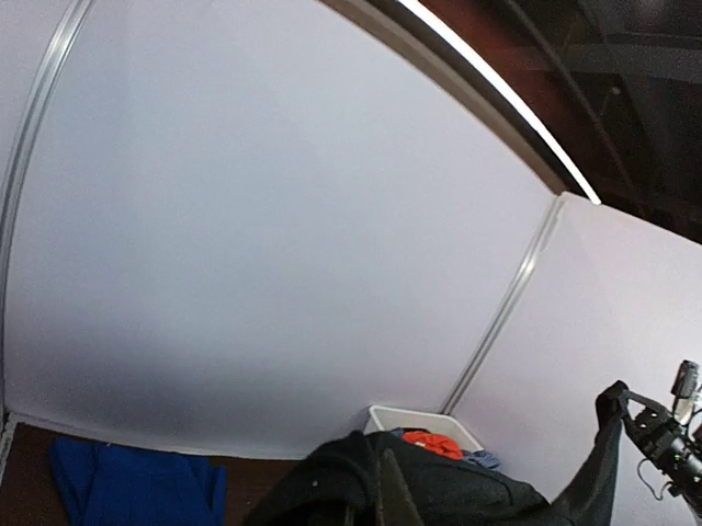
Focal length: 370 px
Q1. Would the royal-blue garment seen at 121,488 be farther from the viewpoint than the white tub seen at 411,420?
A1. no

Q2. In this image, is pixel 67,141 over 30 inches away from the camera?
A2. no

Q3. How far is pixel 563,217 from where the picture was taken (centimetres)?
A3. I'd estimate 100.7 centimetres.

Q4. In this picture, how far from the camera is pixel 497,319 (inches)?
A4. 41.8 inches or so.

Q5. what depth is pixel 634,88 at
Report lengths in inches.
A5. Looks like 73.8 inches.

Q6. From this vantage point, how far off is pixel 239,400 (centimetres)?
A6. 74.1 centimetres, roughly.

